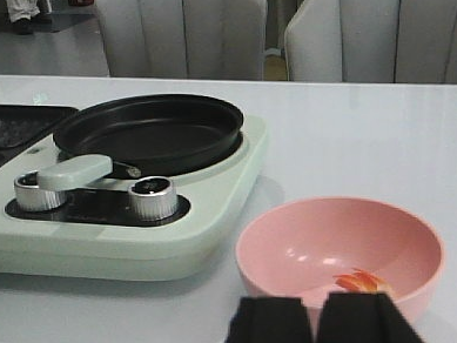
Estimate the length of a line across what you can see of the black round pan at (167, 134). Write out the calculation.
Physical size ~ 15.8 cm
Opposite edges: (54, 140), (240, 131)
Size in pixels = sqrt((240 - 54)**2 + (140 - 131)**2) = 186 px
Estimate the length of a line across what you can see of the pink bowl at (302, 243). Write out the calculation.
Physical size ~ 12.7 cm
Opposite edges: (239, 267), (443, 254)
Size in pixels = sqrt((443 - 239)**2 + (267 - 254)**2) = 204 px
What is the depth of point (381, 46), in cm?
131.1
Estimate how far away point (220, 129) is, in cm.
55.9
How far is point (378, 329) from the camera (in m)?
0.099
